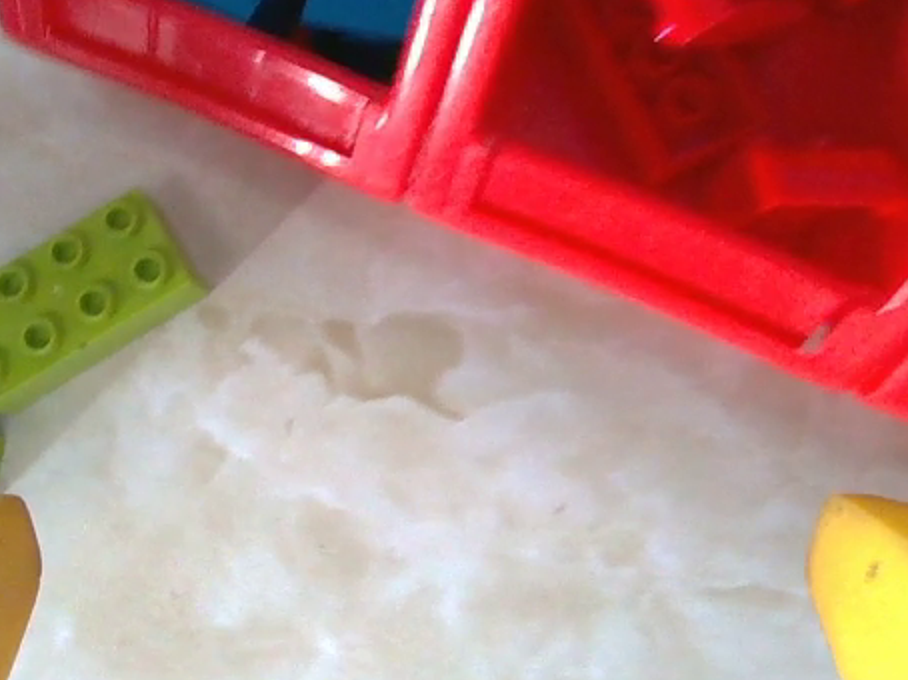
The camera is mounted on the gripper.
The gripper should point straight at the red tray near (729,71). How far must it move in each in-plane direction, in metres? right by 0.084 m, up by 0.021 m
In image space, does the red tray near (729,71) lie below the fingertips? no
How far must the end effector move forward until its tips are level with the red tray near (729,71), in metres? 0.142 m
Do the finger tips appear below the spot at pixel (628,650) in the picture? no
